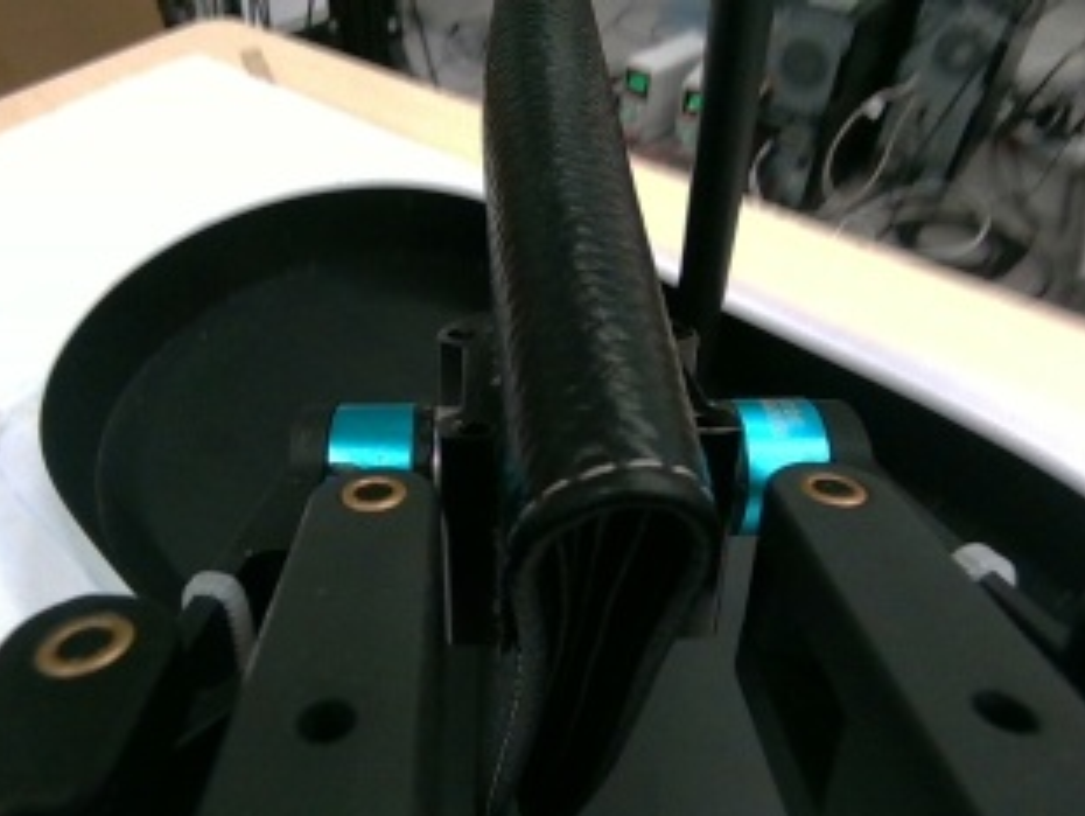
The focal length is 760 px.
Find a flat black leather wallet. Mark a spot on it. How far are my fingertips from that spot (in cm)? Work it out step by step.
Where the fingertips would meet: pixel (559, 464), depth ≈ 11.2 cm
Flat black leather wallet: pixel (582, 351), depth ≈ 8.4 cm
Forward = object depth - fingertip depth = 8.4 - 11.2 = -2.8 cm
Right of the fingertips ≈ 0.0 cm
Down from the fingertips ≈ -1.4 cm
Total distance = √(forward² + right² + down²) = √((-2.8)² + 0.0² + (-1.4)²) = 3.1 cm
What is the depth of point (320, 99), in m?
0.379
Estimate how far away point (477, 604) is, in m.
0.096
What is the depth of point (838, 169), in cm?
136.0
